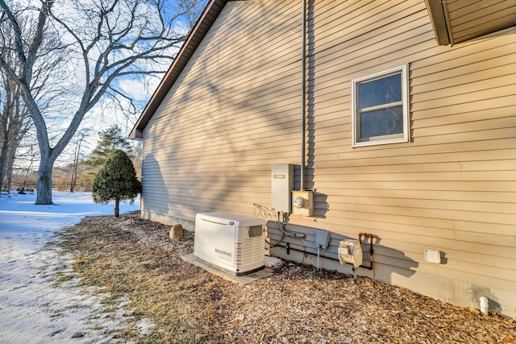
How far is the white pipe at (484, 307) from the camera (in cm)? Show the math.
Opposite edges: (484, 296), (484, 315)
Actual size ≈ 21.1 cm
Apparent size = 315 − 296 = 19 px
Focal length ≈ 240 px
Distance from the camera = focal length × actual size ÷ apparent size = 240 × 21.1 ÷ 19 = 266.5 cm
